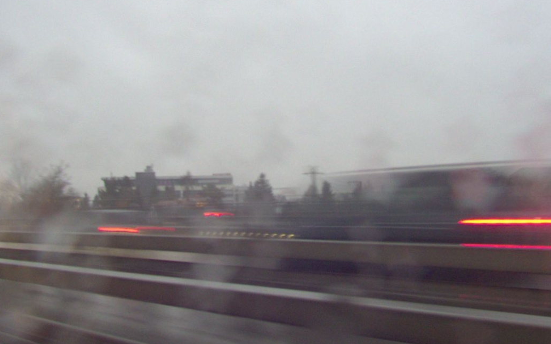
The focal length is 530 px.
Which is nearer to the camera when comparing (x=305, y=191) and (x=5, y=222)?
(x=305, y=191)

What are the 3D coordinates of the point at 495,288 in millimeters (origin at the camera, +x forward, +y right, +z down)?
(3837, 1560, 814)

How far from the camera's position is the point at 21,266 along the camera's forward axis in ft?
24.1

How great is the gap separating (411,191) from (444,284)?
7.63ft

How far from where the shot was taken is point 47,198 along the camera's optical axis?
6765 centimetres

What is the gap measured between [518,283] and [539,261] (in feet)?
1.47

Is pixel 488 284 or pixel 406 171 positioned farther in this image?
pixel 406 171

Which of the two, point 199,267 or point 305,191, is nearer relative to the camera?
point 305,191

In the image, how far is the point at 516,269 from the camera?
11.0ft

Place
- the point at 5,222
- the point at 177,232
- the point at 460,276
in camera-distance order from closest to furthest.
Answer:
1. the point at 460,276
2. the point at 177,232
3. the point at 5,222

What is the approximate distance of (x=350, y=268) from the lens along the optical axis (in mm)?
4158

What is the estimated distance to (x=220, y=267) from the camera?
5.42 meters

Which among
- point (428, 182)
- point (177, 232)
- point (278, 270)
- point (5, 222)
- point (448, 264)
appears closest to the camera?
point (448, 264)

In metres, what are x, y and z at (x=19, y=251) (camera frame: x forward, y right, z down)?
(8.09, -4.03, 1.21)

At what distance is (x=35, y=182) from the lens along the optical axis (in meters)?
67.5

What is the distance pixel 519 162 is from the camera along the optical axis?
5.81 m

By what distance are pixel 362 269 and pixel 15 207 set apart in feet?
245

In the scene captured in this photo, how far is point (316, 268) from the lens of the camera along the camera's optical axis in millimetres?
4479

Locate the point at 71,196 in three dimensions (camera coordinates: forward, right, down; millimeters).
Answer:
(67963, -26690, 3170)

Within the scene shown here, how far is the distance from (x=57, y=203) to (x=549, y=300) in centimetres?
7297

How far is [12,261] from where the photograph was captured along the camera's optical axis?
814cm

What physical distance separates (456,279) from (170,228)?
39.2 feet

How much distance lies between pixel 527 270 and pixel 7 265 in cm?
785
